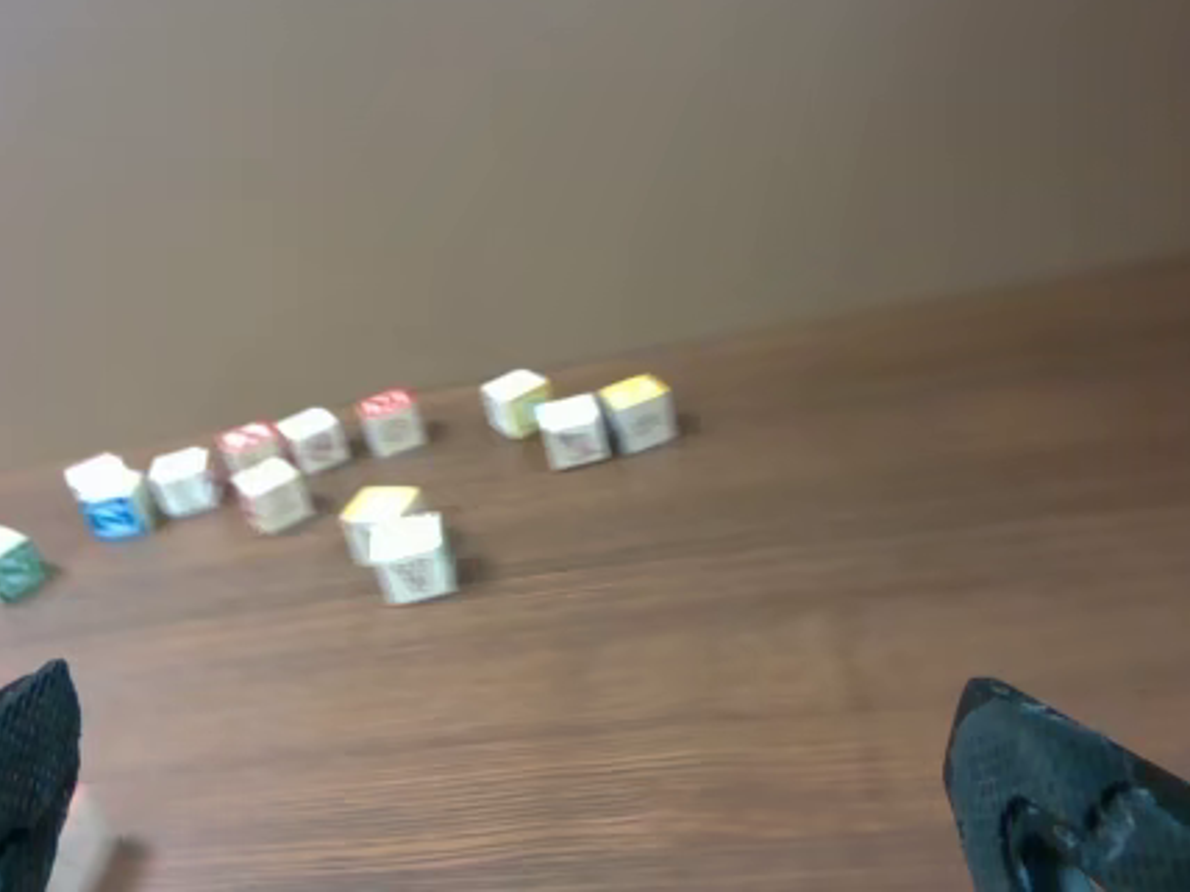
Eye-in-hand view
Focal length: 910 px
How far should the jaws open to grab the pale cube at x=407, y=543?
about 3.5 cm

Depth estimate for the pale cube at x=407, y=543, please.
about 42.7 cm

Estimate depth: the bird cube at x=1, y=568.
about 51.9 cm

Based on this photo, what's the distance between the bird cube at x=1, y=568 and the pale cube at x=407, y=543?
about 26.5 cm

